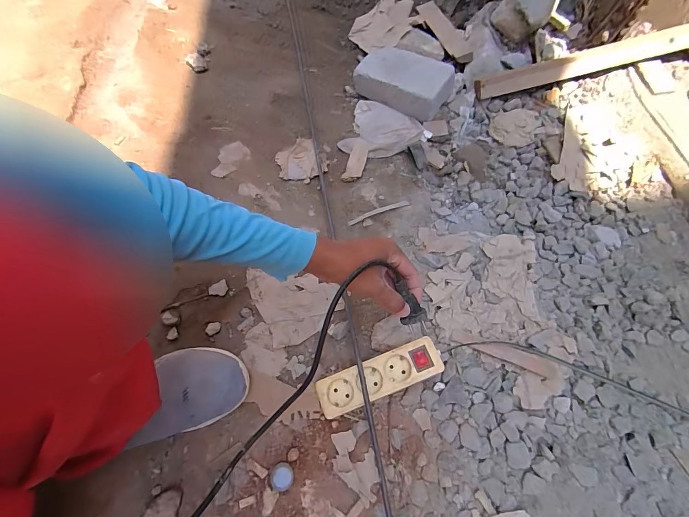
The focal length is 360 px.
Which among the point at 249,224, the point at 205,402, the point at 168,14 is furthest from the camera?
the point at 168,14

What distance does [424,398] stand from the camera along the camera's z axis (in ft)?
1.770

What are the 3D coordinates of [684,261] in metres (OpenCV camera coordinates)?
(0.586, 0.006, 0.612)

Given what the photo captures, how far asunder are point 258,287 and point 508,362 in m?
0.420

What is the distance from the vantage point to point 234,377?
49.5cm

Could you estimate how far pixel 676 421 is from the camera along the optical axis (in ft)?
1.664

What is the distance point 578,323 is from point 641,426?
15.9 cm

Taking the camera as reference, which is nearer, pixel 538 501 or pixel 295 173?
pixel 538 501

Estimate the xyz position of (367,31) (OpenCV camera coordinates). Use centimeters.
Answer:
(6.1, -60.7, 95.0)

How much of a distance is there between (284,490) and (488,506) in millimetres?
274

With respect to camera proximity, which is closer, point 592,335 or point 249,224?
point 249,224

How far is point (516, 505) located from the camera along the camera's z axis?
18.65 inches

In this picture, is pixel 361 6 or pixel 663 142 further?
pixel 361 6

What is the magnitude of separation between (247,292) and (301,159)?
306mm

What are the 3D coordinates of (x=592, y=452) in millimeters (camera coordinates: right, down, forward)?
(346, 271, 496)

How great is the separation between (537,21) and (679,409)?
80.1cm

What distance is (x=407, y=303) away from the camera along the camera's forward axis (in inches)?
18.04

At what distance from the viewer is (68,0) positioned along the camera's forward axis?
1.003 meters

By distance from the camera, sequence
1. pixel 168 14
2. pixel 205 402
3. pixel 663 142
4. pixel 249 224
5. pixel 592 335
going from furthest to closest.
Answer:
1. pixel 168 14
2. pixel 663 142
3. pixel 592 335
4. pixel 205 402
5. pixel 249 224

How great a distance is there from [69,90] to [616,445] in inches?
49.09

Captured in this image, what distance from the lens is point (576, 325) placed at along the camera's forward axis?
0.578 metres

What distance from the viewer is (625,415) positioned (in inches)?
20.15

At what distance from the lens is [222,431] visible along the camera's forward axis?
507 mm
